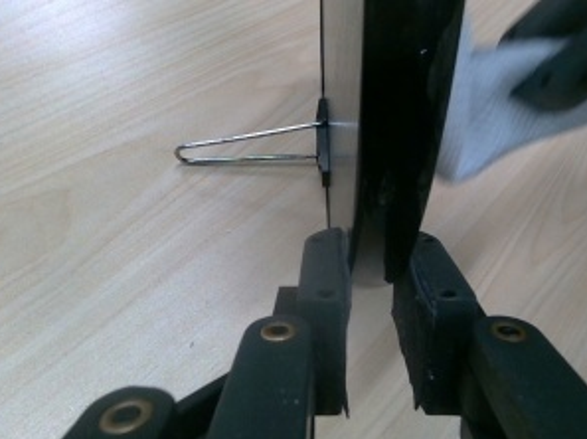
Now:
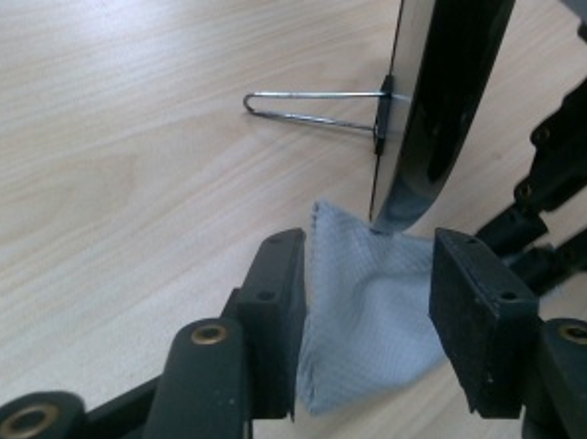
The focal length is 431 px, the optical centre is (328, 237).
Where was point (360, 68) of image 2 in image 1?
[297, 73]
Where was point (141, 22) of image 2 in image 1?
[64, 47]
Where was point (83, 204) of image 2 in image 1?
[18, 246]
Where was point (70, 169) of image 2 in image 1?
[0, 211]
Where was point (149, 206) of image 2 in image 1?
[87, 241]
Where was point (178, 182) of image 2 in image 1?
[116, 212]
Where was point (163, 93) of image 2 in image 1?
[93, 121]
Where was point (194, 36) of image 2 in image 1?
[122, 56]
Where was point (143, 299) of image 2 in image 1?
[88, 338]
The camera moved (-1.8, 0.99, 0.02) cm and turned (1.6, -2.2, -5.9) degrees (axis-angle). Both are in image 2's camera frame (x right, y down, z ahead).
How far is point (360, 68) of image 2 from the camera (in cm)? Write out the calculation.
Same point in image 1: (297, 73)
Lens distortion: small
With the camera's turn undone = (297, 73) rotated by (-1.6, 2.2, 5.9) degrees = (330, 85)
Shift in x = 330 - 360 = -30 px
Pixels from centre = 330 - 328 = 2 px
Depth = (focal length * move right - pixels from centre * move ahead) / shift = (431 * (-1.8) - 2 * 0.02) / (-30) = (-775.8 - 0.04) / (-30) = -775.84 / (-30) = 25.9 cm
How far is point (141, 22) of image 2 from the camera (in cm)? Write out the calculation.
Same point in image 1: (64, 47)
Lens distortion: small
With the camera's turn undone = (64, 47) rotated by (-1.6, 2.2, 5.9) degrees = (109, 41)
Shift in x = 109 - 141 = -32 px
Pixels from centre = 109 - 328 = -219 px
Depth = (focal length * move right - pixels from centre * move ahead) / shift = (431 * (-1.8) - (-219) * 0.02) / (-32) = (-775.8 - (-4.38)) / (-32) = -771.42 / (-32) = 24.1 cm
